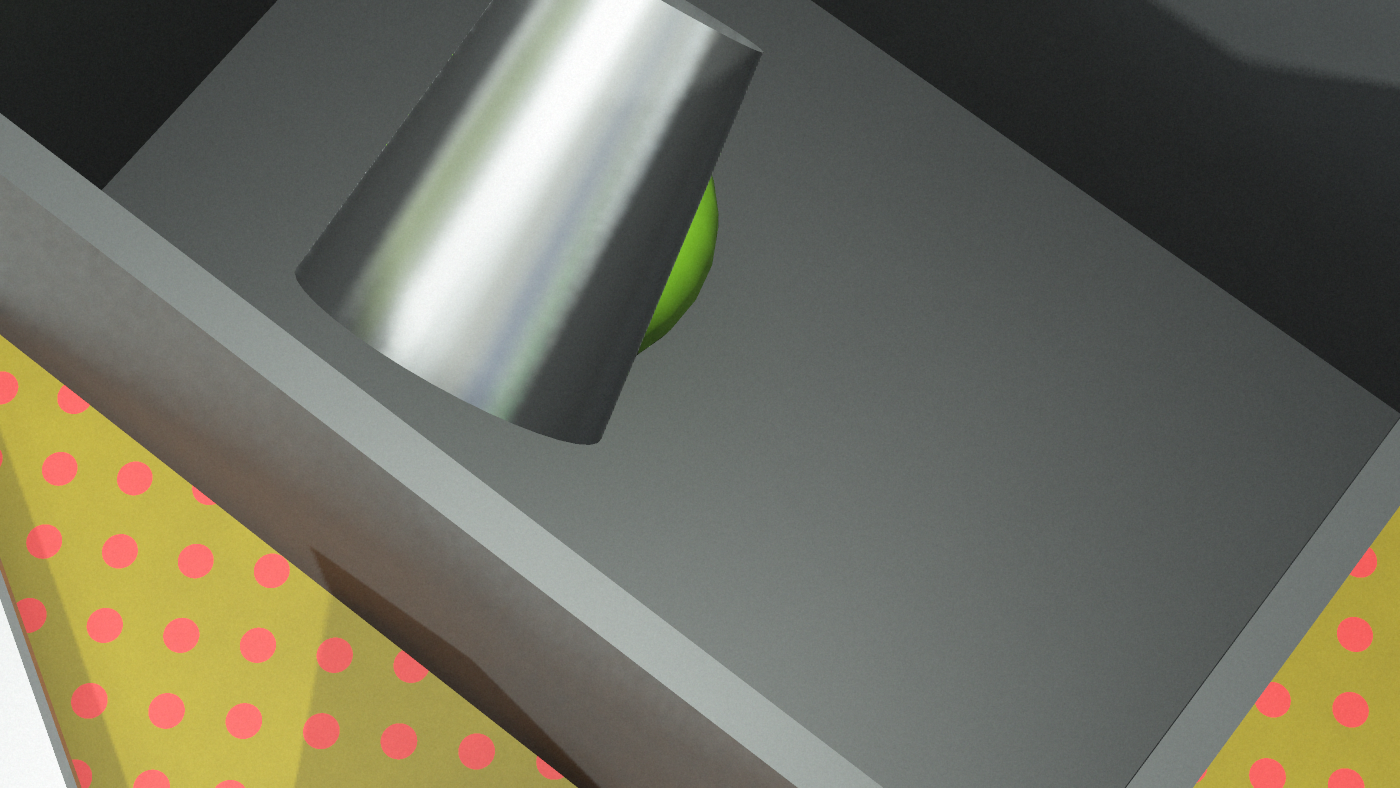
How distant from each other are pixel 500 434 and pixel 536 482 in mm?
15

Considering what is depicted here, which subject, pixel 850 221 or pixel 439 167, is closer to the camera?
pixel 439 167

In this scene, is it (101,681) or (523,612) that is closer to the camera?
(523,612)

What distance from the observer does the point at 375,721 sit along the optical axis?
0.663 metres

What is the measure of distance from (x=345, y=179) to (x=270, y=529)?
9.8 cm

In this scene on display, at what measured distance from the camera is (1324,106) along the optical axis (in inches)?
23.41

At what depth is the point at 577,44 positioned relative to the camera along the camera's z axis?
55.9 cm

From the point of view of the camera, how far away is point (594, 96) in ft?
1.834

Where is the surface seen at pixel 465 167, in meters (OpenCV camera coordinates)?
(-0.046, -0.044, 0.563)

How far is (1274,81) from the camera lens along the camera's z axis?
600 mm

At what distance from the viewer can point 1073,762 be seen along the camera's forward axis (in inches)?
25.93

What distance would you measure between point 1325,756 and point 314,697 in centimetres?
23.4

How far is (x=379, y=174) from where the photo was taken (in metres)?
0.577

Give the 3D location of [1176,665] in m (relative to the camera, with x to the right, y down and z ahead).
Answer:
(0.110, 0.063, 0.666)

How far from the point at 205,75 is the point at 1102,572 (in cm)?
25.1

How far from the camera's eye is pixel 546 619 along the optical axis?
51.7cm

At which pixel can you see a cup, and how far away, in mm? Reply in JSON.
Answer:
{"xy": [537, 205], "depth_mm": 560}

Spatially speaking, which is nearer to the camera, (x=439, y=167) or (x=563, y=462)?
(x=439, y=167)
